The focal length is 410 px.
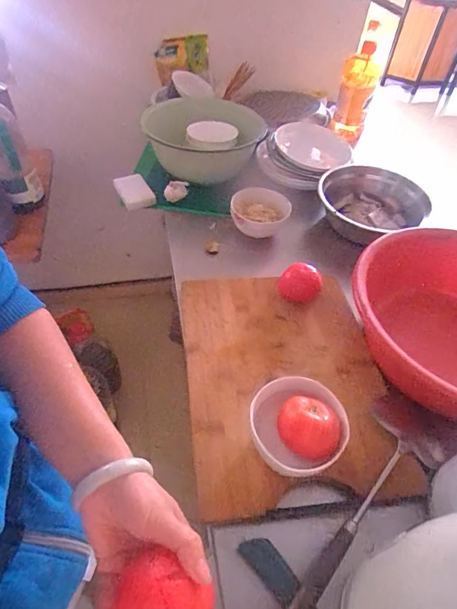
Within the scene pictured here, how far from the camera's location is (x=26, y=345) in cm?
34.3

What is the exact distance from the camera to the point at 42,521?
1.109ft

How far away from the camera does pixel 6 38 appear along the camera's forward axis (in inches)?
41.89

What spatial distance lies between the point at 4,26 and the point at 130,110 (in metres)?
0.364

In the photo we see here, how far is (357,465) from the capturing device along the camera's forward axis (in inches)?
19.30

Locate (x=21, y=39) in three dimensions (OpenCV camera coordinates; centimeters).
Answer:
(-54.9, -70.5, 107.7)

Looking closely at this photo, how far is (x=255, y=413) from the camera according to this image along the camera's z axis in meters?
0.493

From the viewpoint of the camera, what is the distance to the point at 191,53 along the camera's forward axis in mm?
1087

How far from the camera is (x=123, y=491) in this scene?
11.78 inches

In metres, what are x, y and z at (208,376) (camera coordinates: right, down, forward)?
(-0.028, 0.101, 0.568)

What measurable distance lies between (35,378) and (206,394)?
0.258m

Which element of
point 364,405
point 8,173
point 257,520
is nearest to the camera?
point 257,520

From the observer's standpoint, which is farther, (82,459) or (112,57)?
(112,57)

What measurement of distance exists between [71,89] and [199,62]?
37.1 cm

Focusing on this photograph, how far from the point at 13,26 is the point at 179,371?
1143 millimetres

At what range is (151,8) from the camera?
1065 mm

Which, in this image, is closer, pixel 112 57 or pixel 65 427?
pixel 65 427

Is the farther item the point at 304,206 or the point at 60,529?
the point at 304,206

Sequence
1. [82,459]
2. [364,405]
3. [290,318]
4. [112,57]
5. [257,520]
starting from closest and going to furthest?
1. [82,459]
2. [257,520]
3. [364,405]
4. [290,318]
5. [112,57]

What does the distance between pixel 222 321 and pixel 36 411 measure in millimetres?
353

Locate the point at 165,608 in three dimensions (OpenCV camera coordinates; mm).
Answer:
(-41, 197, 262)

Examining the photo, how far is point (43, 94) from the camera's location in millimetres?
1161

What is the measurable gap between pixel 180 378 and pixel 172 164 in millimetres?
886
